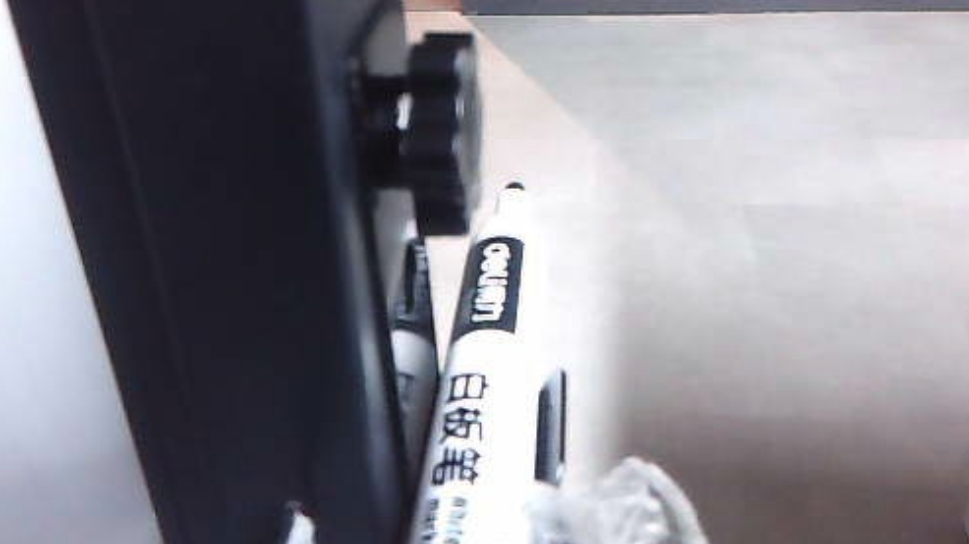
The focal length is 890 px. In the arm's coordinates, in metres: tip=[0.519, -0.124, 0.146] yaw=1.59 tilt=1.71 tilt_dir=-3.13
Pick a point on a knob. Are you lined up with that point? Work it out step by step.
Knob: pixel (425, 130)
Where the gripper would land if it went straight down: (421, 515)
Error right in the picture ≈ 0.003 m
Error up in the picture ≈ 0.008 m
Picture right, in the arm's axes = (cos(yaw), sin(yaw)) = (cos(1.59), sin(1.59)) = (-0.019, 1.000)
Picture up, in the arm's axes = (-sin(yaw), cos(yaw)) = (-1.000, -0.019)
Move = error right × picture right + error up × picture up = 0.003 × (-0.019, 1.000) + 0.008 × (-1.000, -0.019) = (-0.008, 0.003) m
Goal = tip + move = (0.519, -0.124) + (-0.008, 0.003) = (0.511, -0.121) m
Length of the move = √((-0.008)² + 0.003²) = 0.009 m
Lined up (within 0.02 m)? 0.009 < 0.02, so yes
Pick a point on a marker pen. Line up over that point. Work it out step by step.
Marker pen: pixel (470, 436)
Where the gripper would land if it went straight down: (421, 515)
Error right in the picture ≈ 0.004 m
Error up in the picture ≈ 0.013 m
Picture right, in the arm's axes = (cos(yaw), sin(yaw)) = (cos(1.59), sin(1.59)) = (-0.019, 1.000)
Picture up, in the arm's axes = (-sin(yaw), cos(yaw)) = (-1.000, -0.019)
Move = error right × picture right + error up × picture up = 0.004 × (-0.019, 1.000) + 0.013 × (-1.000, -0.019) = (-0.013, 0.004) m
Goal = tip + move = (0.519, -0.124) + (-0.013, 0.004) = (0.506, -0.120) m
Length of the move = √((-0.013)² + 0.004²) = 0.014 m
Lined up already (within 0.02 m)? 0.014 < 0.02, so yes
